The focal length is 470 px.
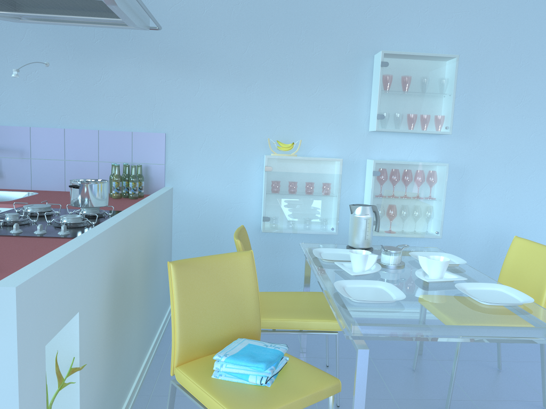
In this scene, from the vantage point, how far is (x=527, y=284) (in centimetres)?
214

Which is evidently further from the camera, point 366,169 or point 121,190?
point 366,169

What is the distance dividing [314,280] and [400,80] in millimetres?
1316

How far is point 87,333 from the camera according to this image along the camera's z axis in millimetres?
1366

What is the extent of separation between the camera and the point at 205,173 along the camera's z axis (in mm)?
2869

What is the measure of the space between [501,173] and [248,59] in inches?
67.9

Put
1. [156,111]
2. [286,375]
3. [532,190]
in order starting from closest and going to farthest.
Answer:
[286,375] < [156,111] < [532,190]

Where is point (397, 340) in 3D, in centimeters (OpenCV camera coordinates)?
(34, 37, 129)

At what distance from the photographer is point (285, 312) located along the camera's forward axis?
203cm

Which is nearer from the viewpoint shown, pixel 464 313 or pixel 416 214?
pixel 464 313

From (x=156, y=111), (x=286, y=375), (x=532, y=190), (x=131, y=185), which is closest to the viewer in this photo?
(x=286, y=375)

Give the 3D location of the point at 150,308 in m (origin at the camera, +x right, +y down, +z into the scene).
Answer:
(-0.60, 0.50, 2.29)

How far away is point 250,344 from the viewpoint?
5.10 feet

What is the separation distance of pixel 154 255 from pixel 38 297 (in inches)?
52.9

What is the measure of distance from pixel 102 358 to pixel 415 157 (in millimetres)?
2153

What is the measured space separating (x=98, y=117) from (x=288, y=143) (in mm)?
1134

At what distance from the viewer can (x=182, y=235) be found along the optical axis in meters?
2.91

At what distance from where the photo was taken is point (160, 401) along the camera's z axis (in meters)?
1.98

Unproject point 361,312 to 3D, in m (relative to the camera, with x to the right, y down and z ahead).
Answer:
(0.27, 0.34, 1.47)

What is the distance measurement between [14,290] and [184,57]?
2.12m

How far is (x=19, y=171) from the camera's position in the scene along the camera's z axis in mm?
2793

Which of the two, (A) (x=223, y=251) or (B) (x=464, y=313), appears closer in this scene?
(B) (x=464, y=313)

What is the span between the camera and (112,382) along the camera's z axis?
166 cm
